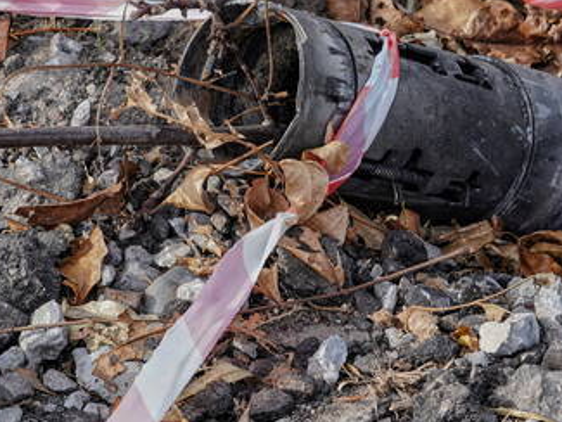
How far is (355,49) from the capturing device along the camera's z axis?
2683 mm

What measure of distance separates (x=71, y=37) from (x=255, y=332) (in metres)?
1.05

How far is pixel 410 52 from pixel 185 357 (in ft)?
2.97

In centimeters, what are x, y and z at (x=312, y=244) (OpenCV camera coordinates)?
(6, 7, 266)

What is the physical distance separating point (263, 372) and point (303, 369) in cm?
7

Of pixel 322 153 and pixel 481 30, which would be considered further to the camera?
pixel 481 30

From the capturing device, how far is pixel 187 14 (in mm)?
2997

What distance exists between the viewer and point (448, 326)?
257 cm

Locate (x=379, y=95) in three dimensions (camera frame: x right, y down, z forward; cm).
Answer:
(20, -24, 266)

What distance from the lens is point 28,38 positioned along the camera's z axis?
3.19 metres

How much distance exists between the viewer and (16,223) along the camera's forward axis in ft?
9.09

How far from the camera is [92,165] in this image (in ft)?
9.56

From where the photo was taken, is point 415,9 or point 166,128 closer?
point 166,128

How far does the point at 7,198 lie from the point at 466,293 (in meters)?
0.99

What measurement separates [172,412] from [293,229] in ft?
1.80

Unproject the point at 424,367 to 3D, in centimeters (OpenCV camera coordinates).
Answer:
(27, 29, 241)

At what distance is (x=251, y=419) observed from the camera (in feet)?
7.66

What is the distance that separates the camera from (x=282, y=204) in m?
2.66

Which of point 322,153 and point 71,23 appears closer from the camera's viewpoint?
point 322,153

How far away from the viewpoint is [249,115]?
9.45ft

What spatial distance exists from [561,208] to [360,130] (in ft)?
2.14
